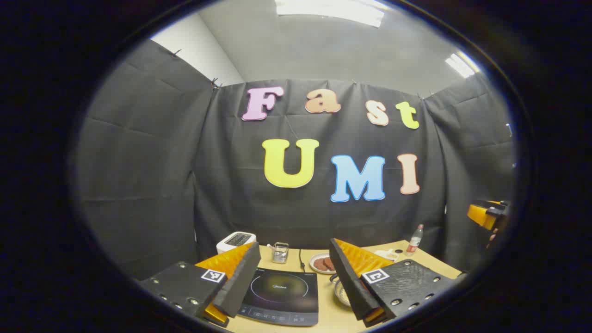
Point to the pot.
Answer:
(341, 292)

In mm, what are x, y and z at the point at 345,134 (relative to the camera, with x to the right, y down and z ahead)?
(335, -268, 920)

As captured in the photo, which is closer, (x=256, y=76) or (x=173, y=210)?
(x=173, y=210)

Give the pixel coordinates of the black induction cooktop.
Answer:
(282, 296)

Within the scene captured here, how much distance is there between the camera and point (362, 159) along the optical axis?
89.5 centimetres

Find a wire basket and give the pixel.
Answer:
(280, 253)

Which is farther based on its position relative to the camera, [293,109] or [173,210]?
[293,109]

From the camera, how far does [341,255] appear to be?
0.109 meters

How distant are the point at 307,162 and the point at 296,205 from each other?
11.99 inches

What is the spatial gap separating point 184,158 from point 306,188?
0.827 m

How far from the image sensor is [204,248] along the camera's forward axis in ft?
2.710

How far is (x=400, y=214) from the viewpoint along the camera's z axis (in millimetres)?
838

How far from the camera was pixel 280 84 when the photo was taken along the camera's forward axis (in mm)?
996

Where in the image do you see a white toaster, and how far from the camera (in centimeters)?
(236,240), 56.1 centimeters

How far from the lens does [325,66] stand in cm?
170.1

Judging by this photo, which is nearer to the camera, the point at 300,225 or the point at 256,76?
the point at 300,225

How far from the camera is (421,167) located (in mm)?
876

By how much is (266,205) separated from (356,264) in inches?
32.54

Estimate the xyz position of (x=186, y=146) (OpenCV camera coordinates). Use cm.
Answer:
(-73.2, -17.9, 78.7)

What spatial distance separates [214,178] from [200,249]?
68.1cm

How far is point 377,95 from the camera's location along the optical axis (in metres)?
0.963
